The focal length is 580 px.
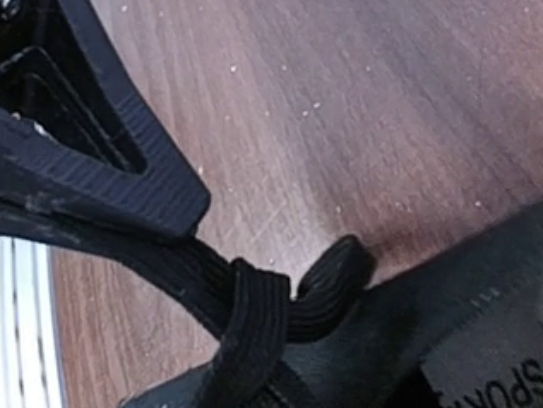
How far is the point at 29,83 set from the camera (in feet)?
0.427

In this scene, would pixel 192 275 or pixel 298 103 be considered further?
pixel 298 103

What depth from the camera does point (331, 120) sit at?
20.9cm

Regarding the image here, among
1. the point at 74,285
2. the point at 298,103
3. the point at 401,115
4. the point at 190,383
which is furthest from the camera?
the point at 74,285

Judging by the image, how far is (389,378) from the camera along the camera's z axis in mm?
118

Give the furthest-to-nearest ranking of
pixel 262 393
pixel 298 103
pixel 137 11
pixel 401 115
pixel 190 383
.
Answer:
pixel 137 11 → pixel 298 103 → pixel 401 115 → pixel 190 383 → pixel 262 393

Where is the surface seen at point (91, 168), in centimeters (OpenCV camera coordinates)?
(-3.3, -0.6, 10.5)

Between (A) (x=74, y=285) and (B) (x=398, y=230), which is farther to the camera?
(A) (x=74, y=285)

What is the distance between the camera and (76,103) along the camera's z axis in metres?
0.125

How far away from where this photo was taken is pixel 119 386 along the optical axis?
25.3 centimetres

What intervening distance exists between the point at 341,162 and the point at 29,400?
0.233m

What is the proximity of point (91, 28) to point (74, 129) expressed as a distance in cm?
2.3

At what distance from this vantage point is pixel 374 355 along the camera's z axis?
0.397 ft

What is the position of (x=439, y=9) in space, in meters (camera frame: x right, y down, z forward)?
(0.058, -0.067, 0.189)

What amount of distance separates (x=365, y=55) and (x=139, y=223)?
0.425ft

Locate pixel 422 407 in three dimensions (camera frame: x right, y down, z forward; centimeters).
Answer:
(3.2, 4.4, 11.8)

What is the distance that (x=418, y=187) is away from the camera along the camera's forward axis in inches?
6.98

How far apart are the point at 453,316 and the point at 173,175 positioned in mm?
66

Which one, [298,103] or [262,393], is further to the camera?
[298,103]

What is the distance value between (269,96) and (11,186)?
0.149 m

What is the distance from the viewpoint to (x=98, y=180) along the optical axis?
10.5cm

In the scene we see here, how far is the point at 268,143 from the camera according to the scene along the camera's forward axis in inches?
9.02

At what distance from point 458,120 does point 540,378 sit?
9.0 cm
